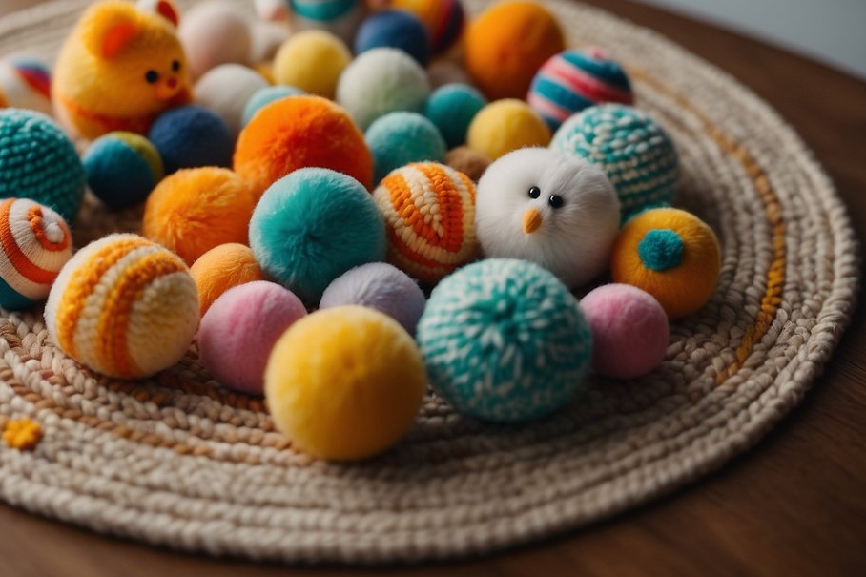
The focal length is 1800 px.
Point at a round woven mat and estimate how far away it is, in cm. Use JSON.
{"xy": [229, 440], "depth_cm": 63.5}
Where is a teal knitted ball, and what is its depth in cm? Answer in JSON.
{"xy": [505, 340], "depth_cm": 62.4}
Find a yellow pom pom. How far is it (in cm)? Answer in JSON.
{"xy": [344, 382], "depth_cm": 60.7}
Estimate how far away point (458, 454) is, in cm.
63.0
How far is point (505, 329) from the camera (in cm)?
62.5
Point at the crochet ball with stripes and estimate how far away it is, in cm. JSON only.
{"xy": [123, 306], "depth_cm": 64.5}
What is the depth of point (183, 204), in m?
0.716
